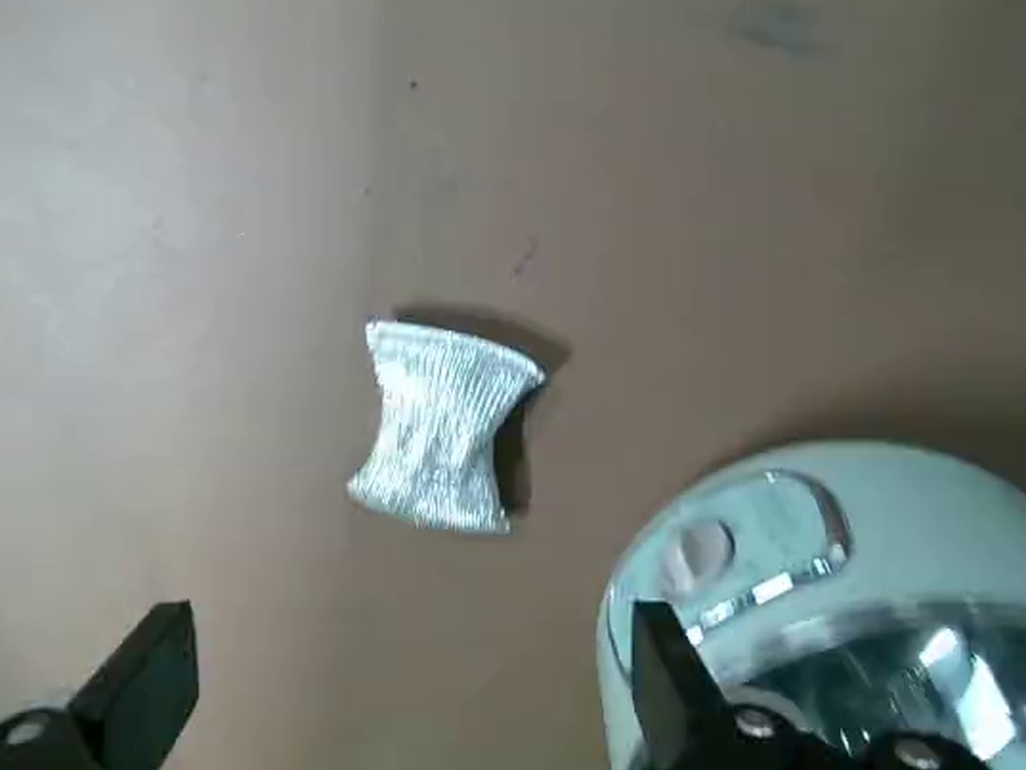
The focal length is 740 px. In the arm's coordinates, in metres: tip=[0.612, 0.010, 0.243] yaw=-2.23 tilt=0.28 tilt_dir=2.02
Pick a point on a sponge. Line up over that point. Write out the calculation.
Sponge: at (444, 421)
Going straight down, the gripper lands at: (503, 290)
Gap right in the picture ≈ -0.030 m
Gap up in the picture ≈ -0.070 m
Picture right, in the arm's axes = (cos(yaw), sin(yaw)) = (cos(-2.23), sin(-2.23)) = (-0.612, -0.790)
Picture up, in the arm's axes = (-sin(yaw), cos(yaw)) = (0.790, -0.612)
Move = gap right * picture right + gap up * picture up = -0.030 * (-0.612, -0.790) + (-0.070) * (0.790, -0.612) = (-0.037, 0.067) m
New position = tip + move = (0.612, 0.010) + (-0.037, 0.067) = (0.575, 0.077) m
Length of the move = sqrt((-0.037)^2 + 0.067^2) = 0.077 m
Lined up before the move (within 0.02 m)? 0.077 >= 0.02, so no
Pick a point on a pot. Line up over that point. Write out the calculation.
Pot: at (879, 595)
Going straight down, the gripper lands at: (503, 290)
Gap right in the picture ≈ 0.150 m
Gap up in the picture ≈ -0.077 m
Picture right, in the arm's axes = (cos(yaw), sin(yaw)) = (cos(-2.23), sin(-2.23)) = (-0.612, -0.790)
Picture up, in the arm's axes = (-sin(yaw), cos(yaw)) = (0.790, -0.612)
Move = gap right * picture right + gap up * picture up = 0.150 * (-0.612, -0.790) + (-0.077) * (0.790, -0.612) = (-0.153, -0.071) m
New position = tip + move = (0.612, 0.010) + (-0.153, -0.071) = (0.459, -0.061) m
Length of the move = sqrt((-0.153)^2 + (-0.071)^2) = 0.169 m
Lined up before the move (within 0.02 m)? 0.169 >= 0.02, so no
